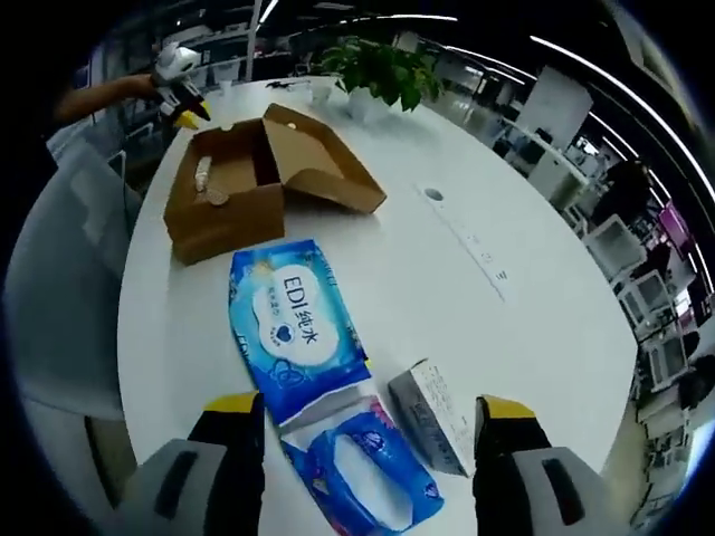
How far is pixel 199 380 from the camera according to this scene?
189 mm

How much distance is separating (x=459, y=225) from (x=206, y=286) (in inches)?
16.76

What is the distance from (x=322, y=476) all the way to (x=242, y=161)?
0.538m

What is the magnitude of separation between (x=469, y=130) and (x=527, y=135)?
1693 mm

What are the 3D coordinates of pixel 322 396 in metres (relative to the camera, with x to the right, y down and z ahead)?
(-0.038, 0.091, 0.177)

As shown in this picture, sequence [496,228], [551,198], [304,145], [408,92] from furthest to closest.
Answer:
[551,198] > [408,92] > [496,228] > [304,145]

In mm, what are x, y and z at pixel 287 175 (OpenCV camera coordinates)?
(-101, -138, 260)

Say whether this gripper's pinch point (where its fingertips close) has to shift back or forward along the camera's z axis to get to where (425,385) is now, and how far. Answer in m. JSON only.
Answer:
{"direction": "forward", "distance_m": 0.052}

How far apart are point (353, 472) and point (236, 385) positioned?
5.69 inches

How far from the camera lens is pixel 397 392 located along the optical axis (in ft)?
0.714

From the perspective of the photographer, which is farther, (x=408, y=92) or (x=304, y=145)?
(x=408, y=92)

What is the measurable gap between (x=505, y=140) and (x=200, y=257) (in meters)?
4.700

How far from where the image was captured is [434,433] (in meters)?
0.172

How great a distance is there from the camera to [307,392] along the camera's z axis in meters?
0.183

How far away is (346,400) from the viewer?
0.191 meters

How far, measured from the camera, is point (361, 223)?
356 millimetres

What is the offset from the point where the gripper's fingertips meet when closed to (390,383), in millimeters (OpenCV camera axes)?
(11, 45, 101)

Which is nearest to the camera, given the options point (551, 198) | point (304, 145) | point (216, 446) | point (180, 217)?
point (216, 446)

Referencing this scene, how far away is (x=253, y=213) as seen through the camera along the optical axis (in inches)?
9.95

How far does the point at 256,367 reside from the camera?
0.184m

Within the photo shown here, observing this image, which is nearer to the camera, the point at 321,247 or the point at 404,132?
the point at 321,247

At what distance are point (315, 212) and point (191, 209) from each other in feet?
0.630

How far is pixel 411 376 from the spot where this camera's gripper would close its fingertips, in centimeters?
6.5

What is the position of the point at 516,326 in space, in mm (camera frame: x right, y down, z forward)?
(229, 63, 312)

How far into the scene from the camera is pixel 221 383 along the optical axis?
7.69 inches

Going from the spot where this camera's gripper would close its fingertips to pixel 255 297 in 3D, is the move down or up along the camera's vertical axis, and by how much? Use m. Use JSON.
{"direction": "up", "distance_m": 0.044}
